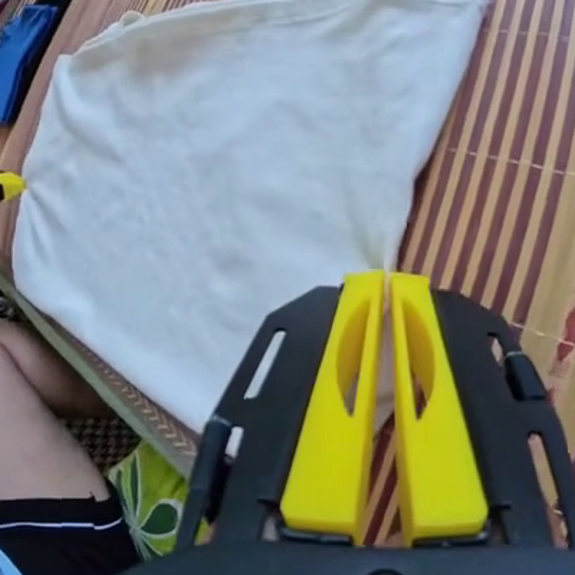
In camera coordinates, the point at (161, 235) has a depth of 45.6 cm.
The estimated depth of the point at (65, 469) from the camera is 79.7 cm.
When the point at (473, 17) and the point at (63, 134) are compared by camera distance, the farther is the point at (63, 134).
